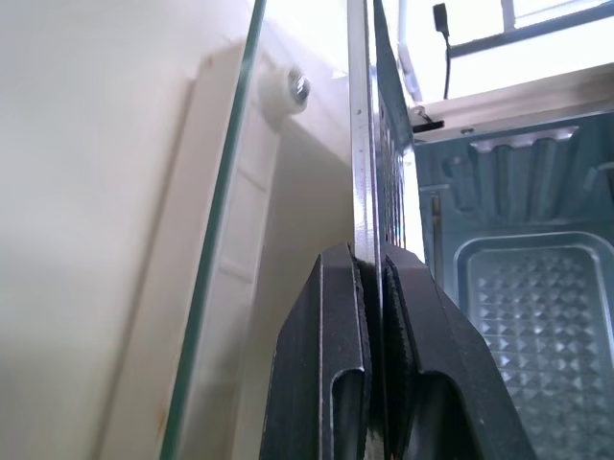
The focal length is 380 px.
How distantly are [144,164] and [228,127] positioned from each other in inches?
1.71

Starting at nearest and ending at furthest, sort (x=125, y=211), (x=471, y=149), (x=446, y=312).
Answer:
(x=446, y=312) < (x=125, y=211) < (x=471, y=149)

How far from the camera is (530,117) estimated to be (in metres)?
0.223

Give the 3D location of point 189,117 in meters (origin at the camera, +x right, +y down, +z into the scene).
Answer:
(-0.042, -0.042, 0.142)

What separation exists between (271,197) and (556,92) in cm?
18.0

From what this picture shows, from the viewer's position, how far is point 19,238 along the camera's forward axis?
8.4cm

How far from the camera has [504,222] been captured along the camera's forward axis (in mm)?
317

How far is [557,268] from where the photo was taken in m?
0.312

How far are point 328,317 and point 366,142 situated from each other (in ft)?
0.138

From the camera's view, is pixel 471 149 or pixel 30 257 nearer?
pixel 30 257

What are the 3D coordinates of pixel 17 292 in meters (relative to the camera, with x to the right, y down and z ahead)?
(-0.063, 0.014, 0.083)

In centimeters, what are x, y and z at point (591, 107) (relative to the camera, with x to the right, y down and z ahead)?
(16.4, -6.9, 21.2)

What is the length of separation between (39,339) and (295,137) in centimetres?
16.0

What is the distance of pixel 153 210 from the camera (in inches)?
4.83

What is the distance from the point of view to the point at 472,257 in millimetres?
338

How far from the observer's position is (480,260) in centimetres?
33.7

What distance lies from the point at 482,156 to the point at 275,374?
24.2 cm

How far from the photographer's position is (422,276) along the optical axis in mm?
74

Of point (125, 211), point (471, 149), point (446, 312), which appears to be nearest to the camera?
point (446, 312)

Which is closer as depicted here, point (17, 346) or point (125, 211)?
point (17, 346)

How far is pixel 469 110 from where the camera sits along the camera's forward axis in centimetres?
23.7

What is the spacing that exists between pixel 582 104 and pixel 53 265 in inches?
10.40
